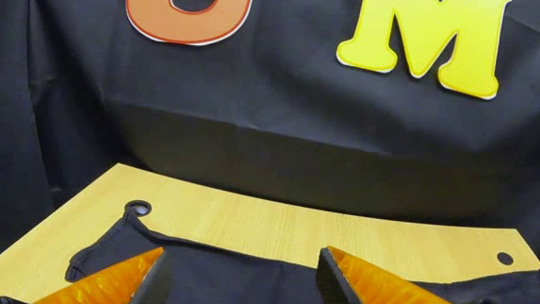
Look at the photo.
dist the spot at pixel (162, 50) to the spot at pixel (502, 59), in inches? Answer: Approx. 26.6 inches
dist the spot at pixel (437, 177) to the spot at pixel (103, 128), in inches? Answer: Approx. 30.5 inches
dist the spot at pixel (411, 50) to the spot at pixel (333, 76), in inches? Answer: Approx. 6.2 inches
